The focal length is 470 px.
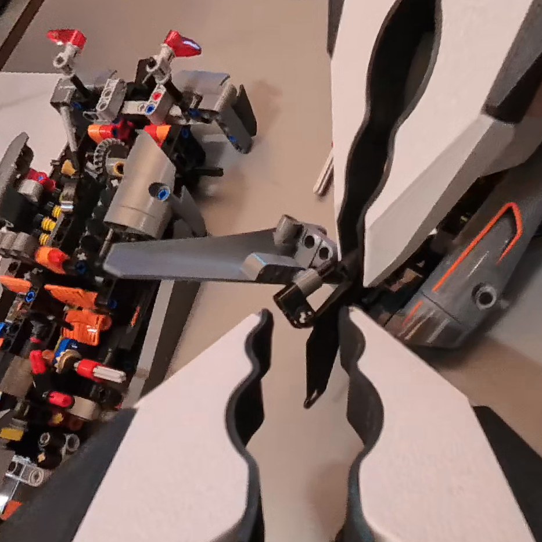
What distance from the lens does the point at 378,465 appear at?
74 millimetres

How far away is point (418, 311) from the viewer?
16.2 cm

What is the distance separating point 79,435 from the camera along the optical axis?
219 mm

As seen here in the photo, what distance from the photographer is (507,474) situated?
70mm

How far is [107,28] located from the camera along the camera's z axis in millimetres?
386

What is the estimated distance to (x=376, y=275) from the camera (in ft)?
0.51

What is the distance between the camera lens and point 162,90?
0.27 metres

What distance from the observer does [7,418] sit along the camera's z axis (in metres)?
0.18
